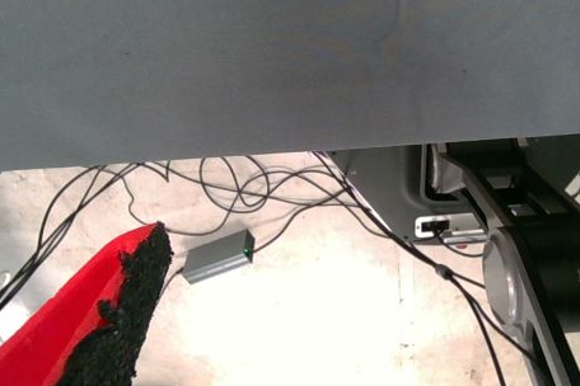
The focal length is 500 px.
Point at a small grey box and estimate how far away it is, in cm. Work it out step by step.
Location: (228, 253)
Opposite edges: (183, 269), (254, 243)
Span in the image = sqrt((254 - 183)^2 + (269 - 243)^2) = 76 px
Actual span ≈ 22.0 cm
Distance from the camera = focal length * actual span / span in the image = 500 * 22.0 / 76 = 144.7 cm
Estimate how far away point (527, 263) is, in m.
0.516
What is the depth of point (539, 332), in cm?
46.6
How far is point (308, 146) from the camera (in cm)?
25.6
